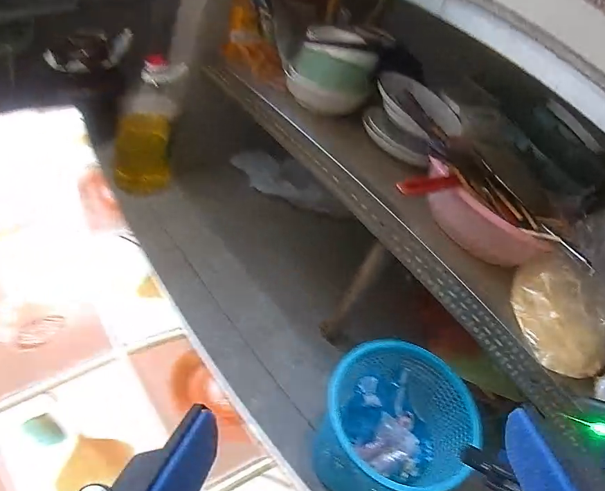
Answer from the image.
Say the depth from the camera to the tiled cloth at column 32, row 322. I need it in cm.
23.0 cm
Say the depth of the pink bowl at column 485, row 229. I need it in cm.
56.6 cm
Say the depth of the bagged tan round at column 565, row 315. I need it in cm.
50.3 cm
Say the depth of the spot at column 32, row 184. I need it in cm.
31.2 cm
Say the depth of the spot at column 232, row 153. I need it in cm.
122.5 cm
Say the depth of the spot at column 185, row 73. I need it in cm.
91.3 cm
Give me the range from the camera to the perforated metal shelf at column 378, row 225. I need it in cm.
66.4 cm
